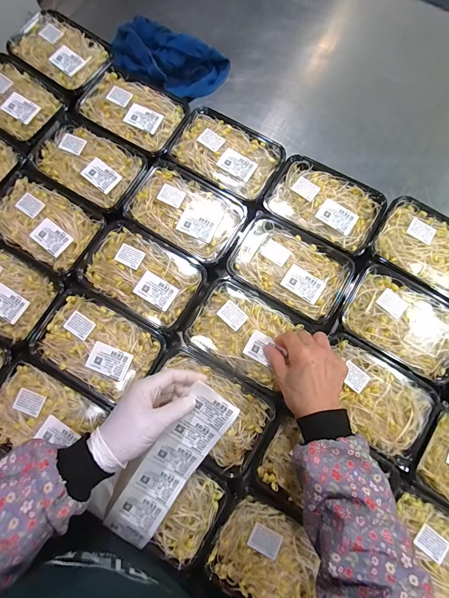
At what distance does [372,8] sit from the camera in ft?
2.32

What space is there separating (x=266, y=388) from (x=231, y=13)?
2.575ft

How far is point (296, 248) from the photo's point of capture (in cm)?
51.9

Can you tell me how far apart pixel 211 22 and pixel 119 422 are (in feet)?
2.64

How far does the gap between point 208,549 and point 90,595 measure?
201 millimetres

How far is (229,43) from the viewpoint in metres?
0.68

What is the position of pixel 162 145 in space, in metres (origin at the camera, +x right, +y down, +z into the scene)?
(-0.108, -0.266, 0.563)

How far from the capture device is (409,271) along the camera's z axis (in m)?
0.51

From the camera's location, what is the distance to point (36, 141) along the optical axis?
561mm

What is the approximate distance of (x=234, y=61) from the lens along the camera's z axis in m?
0.67

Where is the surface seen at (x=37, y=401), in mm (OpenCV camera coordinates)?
(-265, 145, 459)

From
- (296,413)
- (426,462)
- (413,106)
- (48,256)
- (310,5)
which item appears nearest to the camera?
(296,413)

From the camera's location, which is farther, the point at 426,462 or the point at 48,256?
the point at 48,256

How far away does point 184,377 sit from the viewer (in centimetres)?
38.0

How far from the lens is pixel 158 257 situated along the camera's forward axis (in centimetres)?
51.9

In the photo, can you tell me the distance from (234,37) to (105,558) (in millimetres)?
912

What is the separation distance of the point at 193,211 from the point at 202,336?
203mm

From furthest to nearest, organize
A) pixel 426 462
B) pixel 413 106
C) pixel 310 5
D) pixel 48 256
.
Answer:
1. pixel 310 5
2. pixel 413 106
3. pixel 48 256
4. pixel 426 462

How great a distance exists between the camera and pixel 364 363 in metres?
0.48

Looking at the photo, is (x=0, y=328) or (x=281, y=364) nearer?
(x=281, y=364)

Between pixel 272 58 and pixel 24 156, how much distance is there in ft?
1.74

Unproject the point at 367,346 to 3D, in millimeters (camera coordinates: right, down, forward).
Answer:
(208, 70, 473)

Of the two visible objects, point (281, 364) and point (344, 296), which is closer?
point (281, 364)
